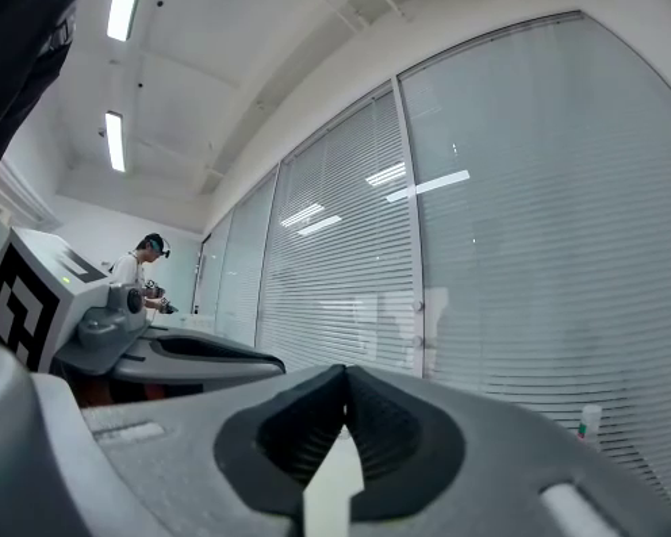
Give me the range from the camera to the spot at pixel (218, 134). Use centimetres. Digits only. 253.4
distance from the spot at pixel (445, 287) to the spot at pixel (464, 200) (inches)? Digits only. 11.4
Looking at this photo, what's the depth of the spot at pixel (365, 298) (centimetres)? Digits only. 78.4
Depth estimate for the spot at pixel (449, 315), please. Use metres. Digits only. 0.545
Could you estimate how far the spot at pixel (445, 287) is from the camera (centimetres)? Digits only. 57.3
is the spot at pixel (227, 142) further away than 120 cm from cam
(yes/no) Yes.
